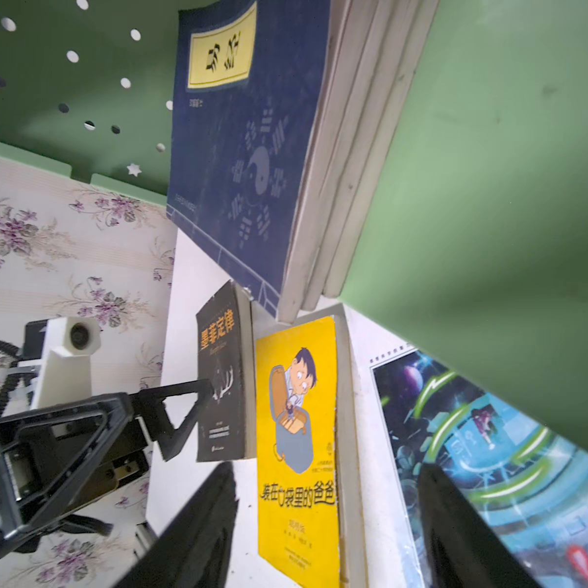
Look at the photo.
Operator: Judging sizes from this photo as if everything were the same distance away, would you underestimate or overestimate the size of the navy book near (252,47) relative to the yellow book near (297,360)?
A: overestimate
B: underestimate
Robot: A
Operator: Plotting raw top-origin pixel (x, y) centers on a standard y-up chart, which point sits nearer the chart's bottom, the navy book near (252,47) or the yellow book near (297,360)?
A: the yellow book
B: the navy book
Robot: B
